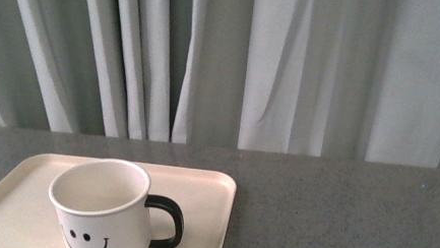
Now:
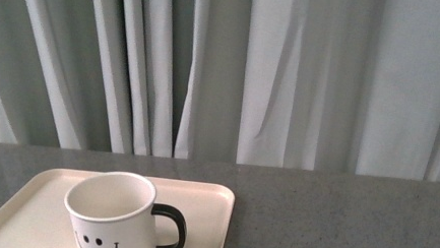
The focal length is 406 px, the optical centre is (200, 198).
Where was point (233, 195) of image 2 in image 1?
[234, 184]
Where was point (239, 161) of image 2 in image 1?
[240, 145]
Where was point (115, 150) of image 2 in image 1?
[108, 134]
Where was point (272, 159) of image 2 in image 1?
[276, 143]
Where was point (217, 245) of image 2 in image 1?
[217, 239]
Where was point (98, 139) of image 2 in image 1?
[90, 121]
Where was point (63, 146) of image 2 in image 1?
[53, 130]
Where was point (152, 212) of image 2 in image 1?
[146, 205]
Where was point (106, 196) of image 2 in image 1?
[96, 186]
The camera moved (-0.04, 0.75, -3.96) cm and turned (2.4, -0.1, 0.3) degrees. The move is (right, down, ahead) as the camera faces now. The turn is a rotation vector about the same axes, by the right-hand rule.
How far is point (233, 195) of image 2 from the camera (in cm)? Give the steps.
Match in image 1: (234, 184)
Lens distortion: small
Without the rotation = (234, 184) rotated by (-2.4, 0.1, -0.3) degrees = (235, 201)
Shift in y = 201 - 195 = 6 px, too small to triangulate
Depth ≈ 56.7 cm
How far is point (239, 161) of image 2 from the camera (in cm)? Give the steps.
Match in image 1: (240, 145)
Lens distortion: small
Without the rotation = (240, 145) rotated by (-2.4, 0.1, -0.3) degrees = (240, 162)
Shift in x = 240 - 239 = 1 px, too small to triangulate
Depth ≈ 67.6 cm
